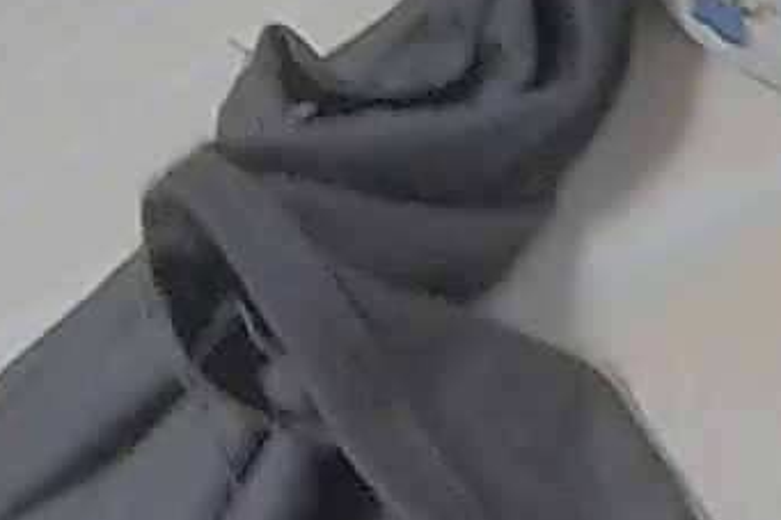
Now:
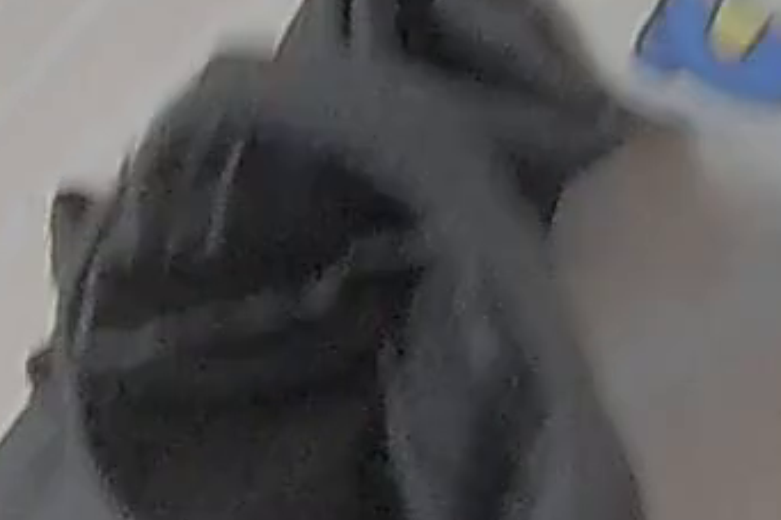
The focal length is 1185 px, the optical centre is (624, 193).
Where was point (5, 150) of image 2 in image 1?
[138, 36]
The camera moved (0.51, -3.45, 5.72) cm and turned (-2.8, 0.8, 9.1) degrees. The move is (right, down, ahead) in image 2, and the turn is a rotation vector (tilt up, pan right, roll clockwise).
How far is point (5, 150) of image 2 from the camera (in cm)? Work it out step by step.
Same point in image 1: (138, 36)
Lens distortion: too large to triangulate
Depth by eye ≈ 35.2 cm
